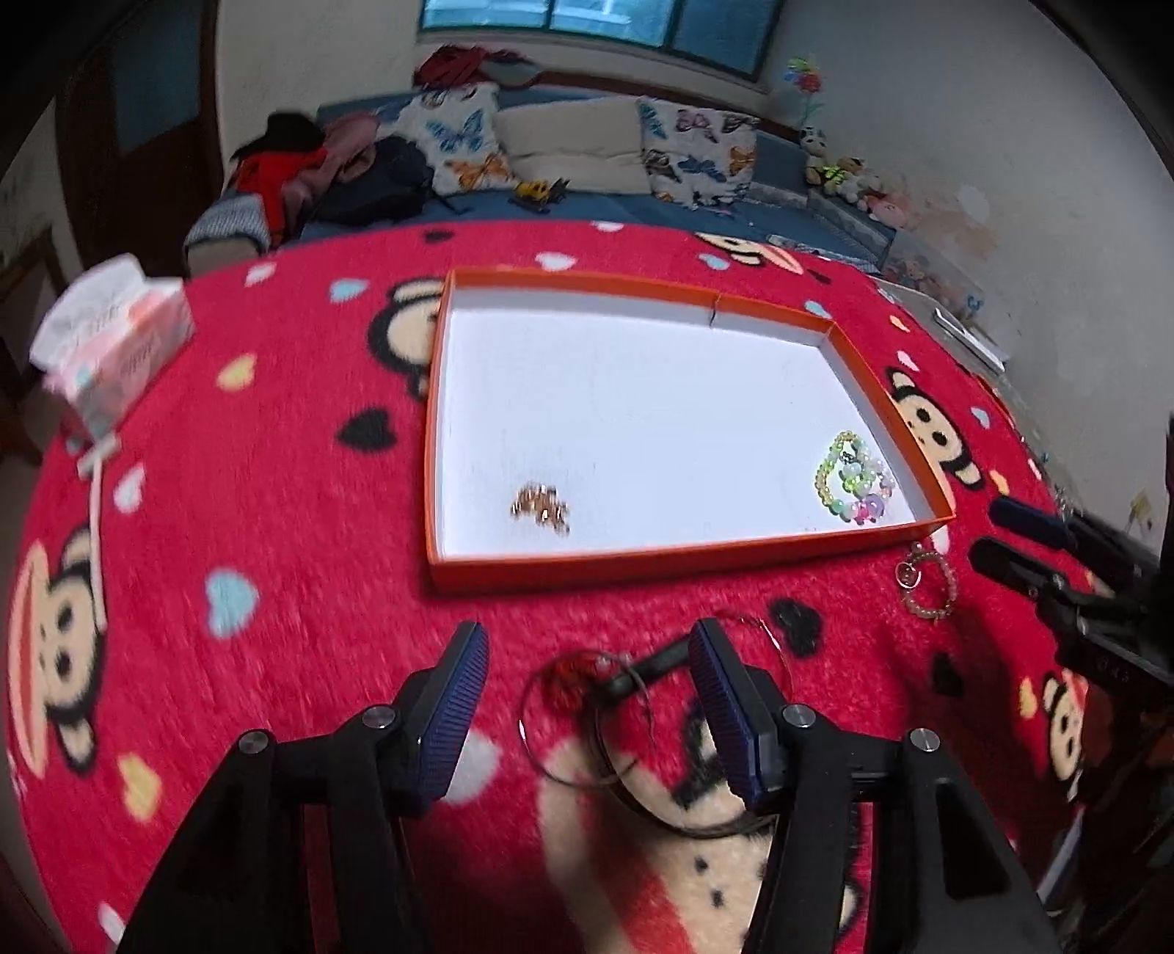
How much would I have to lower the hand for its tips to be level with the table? 0.041 metres
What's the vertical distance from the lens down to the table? 0.168 metres
